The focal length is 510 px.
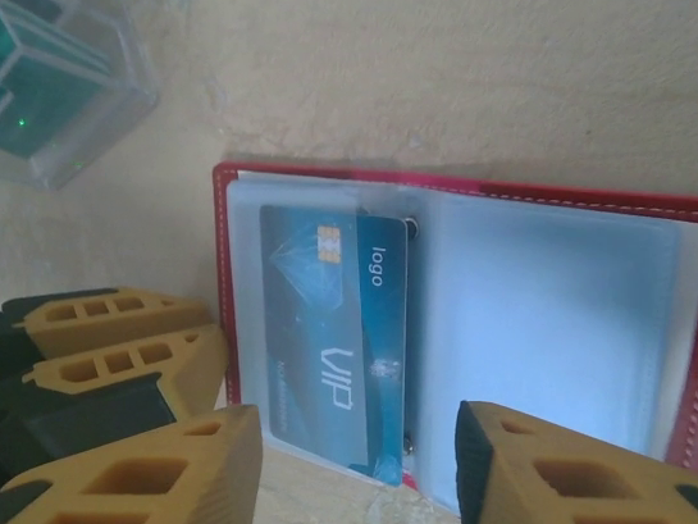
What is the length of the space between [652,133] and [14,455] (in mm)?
185

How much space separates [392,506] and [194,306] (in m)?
0.108

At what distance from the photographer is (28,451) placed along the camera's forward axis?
144 mm

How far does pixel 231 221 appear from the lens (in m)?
0.180

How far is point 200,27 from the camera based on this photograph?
0.595ft

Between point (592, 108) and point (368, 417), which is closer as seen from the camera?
point (592, 108)

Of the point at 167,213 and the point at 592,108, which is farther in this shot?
the point at 167,213

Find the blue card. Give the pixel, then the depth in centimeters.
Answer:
[336, 337], 16.4 centimeters

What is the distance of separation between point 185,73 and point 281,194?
0.070 meters

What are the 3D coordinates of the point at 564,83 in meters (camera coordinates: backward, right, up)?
(-0.120, 0.052, 0.043)

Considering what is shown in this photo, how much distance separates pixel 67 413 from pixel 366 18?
0.466ft

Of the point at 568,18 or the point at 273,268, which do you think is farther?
the point at 273,268

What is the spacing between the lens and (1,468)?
0.147 meters

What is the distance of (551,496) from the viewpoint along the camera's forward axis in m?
0.062

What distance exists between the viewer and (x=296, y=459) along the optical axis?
0.205 m

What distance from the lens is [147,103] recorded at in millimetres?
207

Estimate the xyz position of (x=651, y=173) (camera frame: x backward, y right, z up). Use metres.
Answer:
(-0.114, 0.070, 0.020)

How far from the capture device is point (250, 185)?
0.563 feet

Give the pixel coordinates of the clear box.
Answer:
[41,81]
